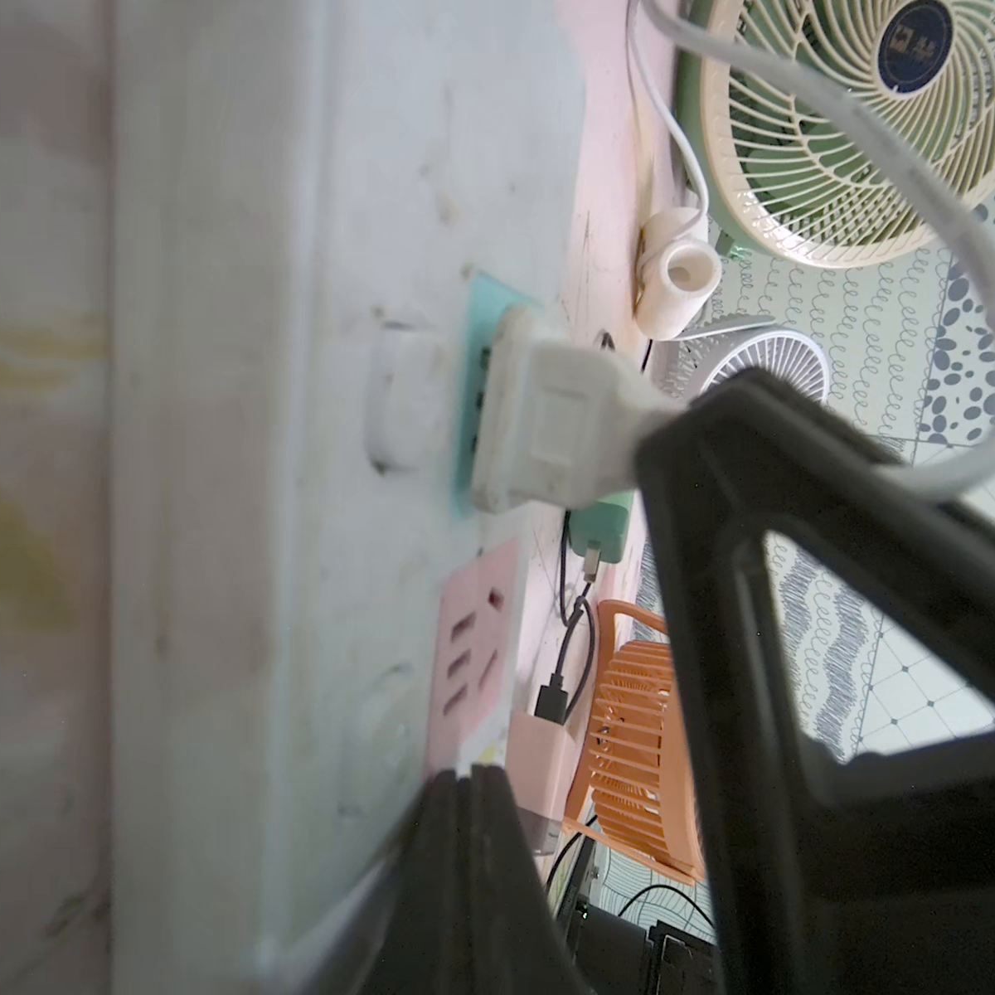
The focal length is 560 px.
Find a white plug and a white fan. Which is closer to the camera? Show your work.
White plug: at (575, 405), depth ≈ 7.9 cm
White fan: at (956, 67), depth ≈ 34.3 cm
Depths: 7.9 < 34.3
Answer: white plug
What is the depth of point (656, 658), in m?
0.377
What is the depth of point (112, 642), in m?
0.070
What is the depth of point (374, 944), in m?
0.080
